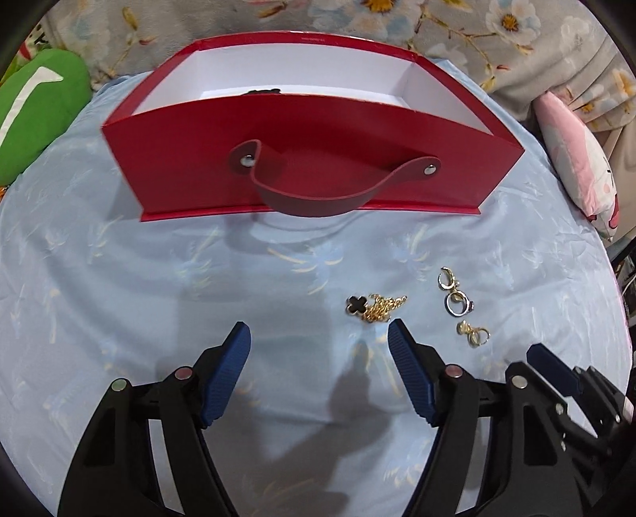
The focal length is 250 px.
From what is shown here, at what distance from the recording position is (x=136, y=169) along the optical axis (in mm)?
124

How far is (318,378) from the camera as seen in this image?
0.13m

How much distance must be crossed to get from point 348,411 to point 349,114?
0.555 feet

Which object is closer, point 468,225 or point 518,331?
point 518,331

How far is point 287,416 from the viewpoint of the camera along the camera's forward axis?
116mm

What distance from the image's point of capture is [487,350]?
0.15 metres

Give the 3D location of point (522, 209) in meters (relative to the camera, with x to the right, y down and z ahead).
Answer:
(0.285, -0.068, 0.247)

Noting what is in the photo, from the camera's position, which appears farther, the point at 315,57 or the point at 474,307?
the point at 315,57

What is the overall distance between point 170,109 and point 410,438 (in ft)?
0.77

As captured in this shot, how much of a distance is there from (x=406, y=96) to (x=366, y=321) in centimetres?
35.7

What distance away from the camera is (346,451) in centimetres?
10.8

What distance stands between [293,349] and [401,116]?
153 millimetres

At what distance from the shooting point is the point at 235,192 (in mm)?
165

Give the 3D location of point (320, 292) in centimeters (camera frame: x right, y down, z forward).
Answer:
(0.2, 2.2, 15.6)

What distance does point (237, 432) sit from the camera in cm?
10.6

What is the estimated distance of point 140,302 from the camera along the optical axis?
0.13 metres

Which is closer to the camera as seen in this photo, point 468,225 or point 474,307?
point 474,307
